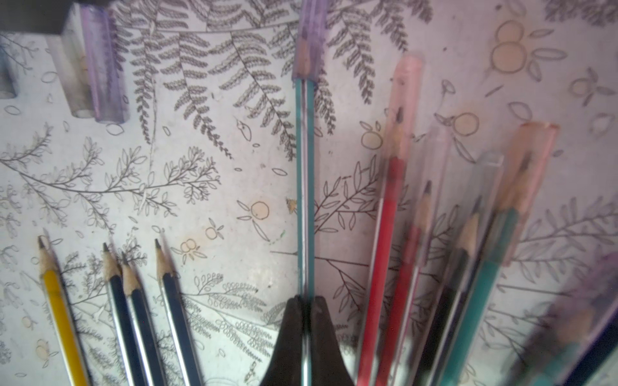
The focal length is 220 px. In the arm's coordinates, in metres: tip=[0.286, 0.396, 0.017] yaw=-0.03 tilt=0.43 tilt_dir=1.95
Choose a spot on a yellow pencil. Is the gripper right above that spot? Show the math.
Yellow pencil: pixel (50, 275)
Going straight down, the gripper lands at: (308, 306)
Error right in the image ≈ -0.146 m
Error up in the image ≈ 0.003 m
Image right, in the arm's axes = (cos(yaw), sin(yaw)) = (cos(-0.03), sin(-0.03)) = (1.000, -0.030)
Image up, in the arm's axes = (-sin(yaw), cos(yaw)) = (0.030, 1.000)
Move = error right × image right + error up × image up = -0.146 × (1.000, -0.030) + 0.003 × (0.030, 1.000) = (-0.146, 0.007) m
Target = tip + move = (0.286, 0.396) + (-0.146, 0.007) = (0.140, 0.403) m
Length of the move = √((-0.146)² + 0.007²) = 0.146 m
Lined up (within 0.02 m)? 0.146 ≥ 0.02, so no
